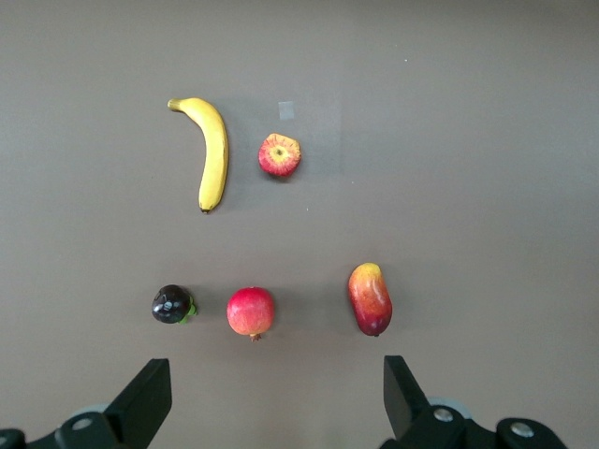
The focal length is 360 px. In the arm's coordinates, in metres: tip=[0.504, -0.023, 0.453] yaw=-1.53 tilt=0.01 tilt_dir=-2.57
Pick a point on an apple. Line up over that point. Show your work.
Apple: pixel (280, 155)
Where the gripper would land: (296, 239)
Gap right in the image ~ -0.019 m
Gap up in the image ~ 0.137 m
Image right, in the arm's axes = (cos(yaw), sin(yaw)) = (cos(-1.53), sin(-1.53)) = (0.041, -0.999)
Image up, in the arm's axes = (-sin(yaw), cos(yaw)) = (0.999, 0.041)
Move = gap right * image right + gap up * image up = -0.019 * (0.041, -0.999) + 0.137 * (0.999, 0.041) = (0.136, 0.025) m
New position = tip + move = (0.504, -0.023) + (0.136, 0.025) = (0.640, 0.002) m
Distance to move = sqrt(0.136**2 + 0.025**2) = 0.138 m
Lined up to begin with (within 0.02 m)? 0.138 >= 0.02, so no
